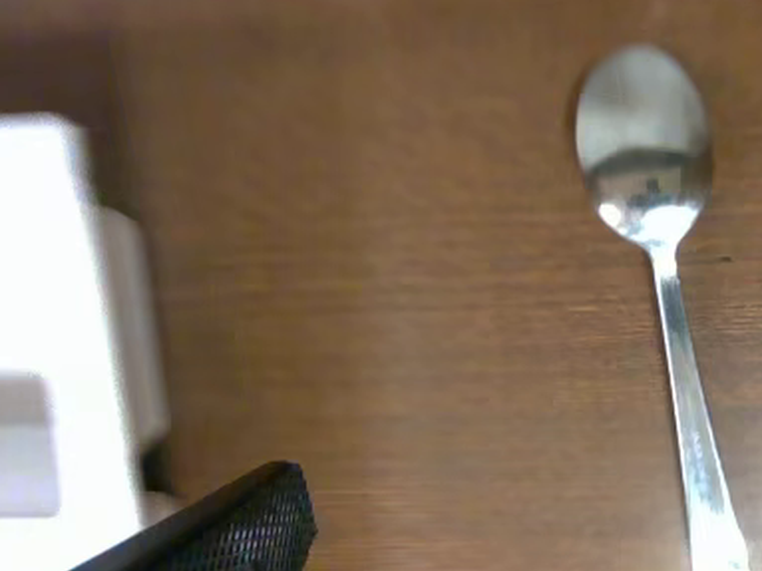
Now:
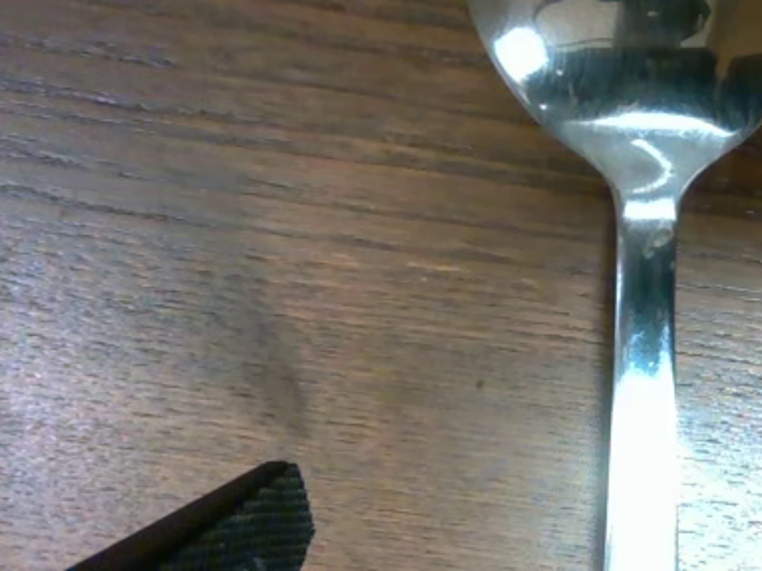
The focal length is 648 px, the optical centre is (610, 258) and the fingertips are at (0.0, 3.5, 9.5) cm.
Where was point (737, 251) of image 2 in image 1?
[708, 278]
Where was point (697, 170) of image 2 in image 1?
[678, 239]
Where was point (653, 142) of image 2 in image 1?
[657, 229]
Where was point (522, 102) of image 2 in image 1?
[615, 231]
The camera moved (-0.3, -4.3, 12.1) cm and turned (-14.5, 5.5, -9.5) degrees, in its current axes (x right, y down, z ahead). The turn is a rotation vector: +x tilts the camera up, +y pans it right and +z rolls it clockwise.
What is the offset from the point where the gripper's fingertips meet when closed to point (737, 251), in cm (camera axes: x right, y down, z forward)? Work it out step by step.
Match in image 1: (708, 278)
Lens distortion: small
With the camera's turn undone = (708, 278) rotated by (14.5, -5.5, 9.5) degrees = (656, 124)
Shift in y = 124 - 251 = -127 px
Pixels from centre = 124 - 258 = -134 px
Depth = (focal length * move down - pixels from centre * move ahead) / shift = (648 * (-4.3) - (-134) * 12.1) / (-127) = (-2786.4 - (-1621.4)) / (-127) = -1165 / (-127) = 9.2 cm
Right of the camera = (x - centre x) * depth / focal length = (737 - 610) * 9.2 / 648 = 1.8 cm
Down from the camera = (y - centre y) * depth / focal length = (251 - 258) * 9.2 / 648 = -0.1 cm
From the fingertips = (right, down, depth) - fingertips = (1.8, -0.1, 9.2) - (0.0, 3.5, 9.5) = (1.8, -3.6, -0.3) cm
Would the fingertips close on that exact spot? no
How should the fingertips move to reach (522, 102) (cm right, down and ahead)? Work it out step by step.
Match in image 1: (615, 231)
Lens distortion: too large to triangulate
Depth ≈ 7.9 cm
Right of the camera = (x - centre x) * depth / focal length = (522 - 610) * 7.9 / 648 = -1.1 cm
Down from the camera = (y - centre y) * depth / focal length = (102 - 258) * 7.9 / 648 = -1.9 cm
From the fingertips = (right, down, depth) - fingertips = (-1.1, -1.9, 7.9) - (0.0, 3.5, 9.5) = (-1.1, -5.4, -1.6) cm
Would the fingertips close on that exact spot? no
